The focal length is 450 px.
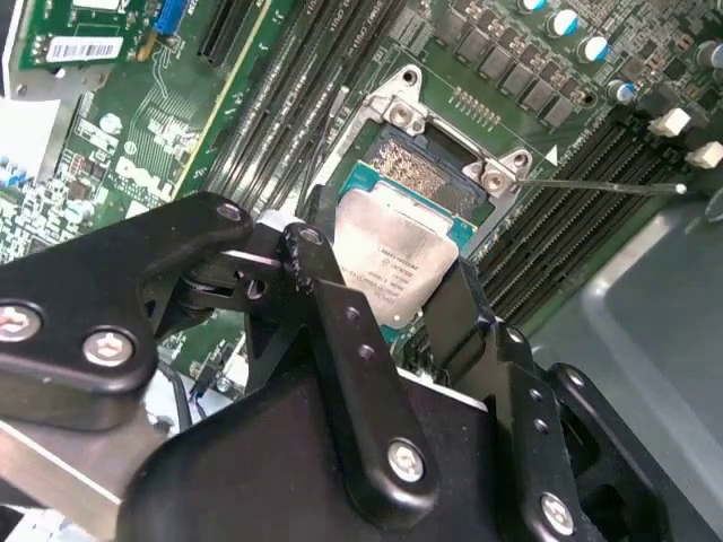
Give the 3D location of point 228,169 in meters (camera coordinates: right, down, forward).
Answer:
(-0.056, -0.041, 0.189)

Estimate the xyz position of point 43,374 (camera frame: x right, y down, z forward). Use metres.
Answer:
(-0.039, 0.013, 0.055)

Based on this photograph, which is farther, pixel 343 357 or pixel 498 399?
pixel 498 399

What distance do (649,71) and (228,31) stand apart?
0.518ft

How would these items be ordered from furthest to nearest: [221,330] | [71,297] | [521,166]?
[221,330], [521,166], [71,297]

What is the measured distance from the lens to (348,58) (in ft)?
0.556

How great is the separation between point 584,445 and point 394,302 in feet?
0.239

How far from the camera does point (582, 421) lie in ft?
0.344

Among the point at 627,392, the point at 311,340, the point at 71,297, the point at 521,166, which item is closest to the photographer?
the point at 71,297

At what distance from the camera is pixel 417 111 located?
0.174 metres

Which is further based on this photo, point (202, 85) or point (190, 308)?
point (202, 85)

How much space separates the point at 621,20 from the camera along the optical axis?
160 millimetres

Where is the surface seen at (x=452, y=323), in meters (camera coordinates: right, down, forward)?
(0.029, 0.017, 0.140)

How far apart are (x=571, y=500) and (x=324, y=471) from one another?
1.67 inches

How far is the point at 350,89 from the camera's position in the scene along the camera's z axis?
175mm

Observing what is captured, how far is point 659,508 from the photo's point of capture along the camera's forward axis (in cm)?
8.5

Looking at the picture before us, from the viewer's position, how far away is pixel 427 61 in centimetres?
17.0

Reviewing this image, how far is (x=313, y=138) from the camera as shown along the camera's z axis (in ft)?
0.602

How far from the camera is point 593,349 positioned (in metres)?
0.185

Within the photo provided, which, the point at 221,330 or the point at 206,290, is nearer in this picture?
the point at 206,290

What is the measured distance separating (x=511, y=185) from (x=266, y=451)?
15.8 centimetres

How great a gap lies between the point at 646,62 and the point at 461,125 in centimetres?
7.1
